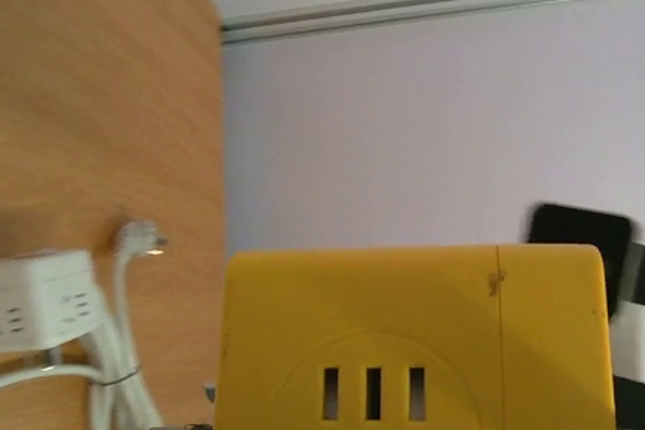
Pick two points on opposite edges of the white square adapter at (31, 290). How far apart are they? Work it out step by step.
Real size: about 5.8 cm
Edges: (26, 256), (41, 349)
Apparent size = sqrt((41 - 26)^2 + (349 - 256)^2) = 94 px
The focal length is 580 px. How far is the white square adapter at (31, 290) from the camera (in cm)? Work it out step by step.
Depth = focal length * real size / apparent size = 580 * 5.8 / 94 = 35.8 cm
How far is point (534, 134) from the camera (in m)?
0.792
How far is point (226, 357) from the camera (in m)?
0.090
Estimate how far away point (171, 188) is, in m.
0.634
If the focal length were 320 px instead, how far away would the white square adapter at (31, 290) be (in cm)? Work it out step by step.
Depth = focal length * real size / apparent size = 320 * 5.8 / 94 = 19.7 cm
